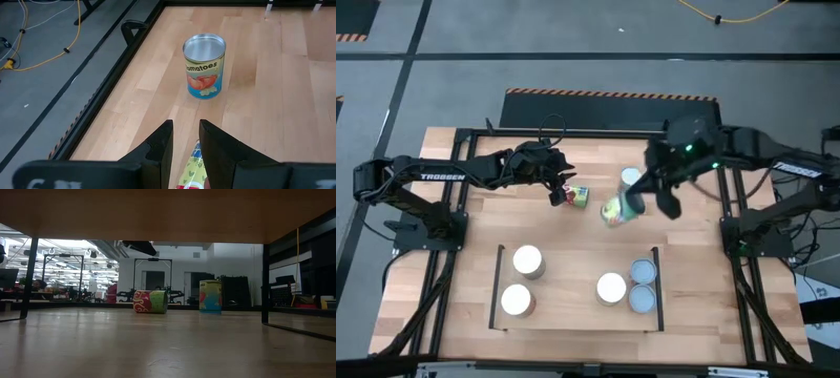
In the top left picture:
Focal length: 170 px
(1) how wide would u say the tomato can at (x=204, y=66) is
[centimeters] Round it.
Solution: 6 cm
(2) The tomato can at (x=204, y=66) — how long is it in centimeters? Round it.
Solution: 12 cm
